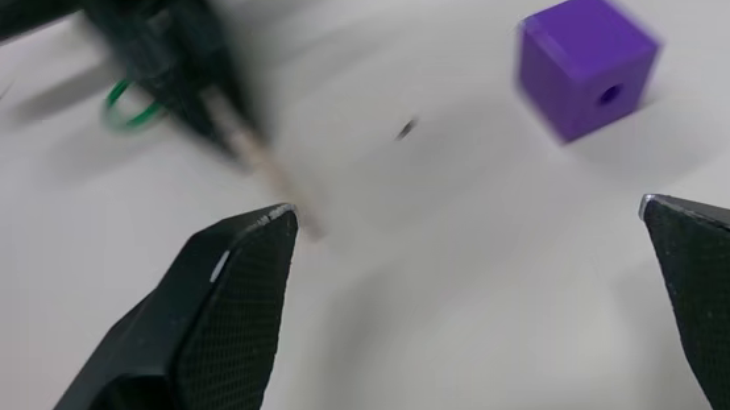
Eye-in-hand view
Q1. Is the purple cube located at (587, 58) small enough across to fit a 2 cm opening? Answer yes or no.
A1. No.

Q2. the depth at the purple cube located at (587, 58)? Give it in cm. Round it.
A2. Maybe 15 cm.

